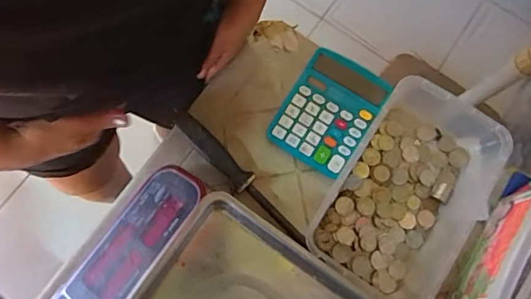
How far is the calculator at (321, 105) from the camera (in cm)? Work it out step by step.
Endpoints: (357, 63), (296, 159)
Real size ≈ 15.2 cm
Size in the image = √((357 - 296)² + (159 - 63)²) = 114 px
Focal length ≈ 460 px
Depth = focal length × real size / size in the image = 460 × 15.2 / 114 = 61.3 cm
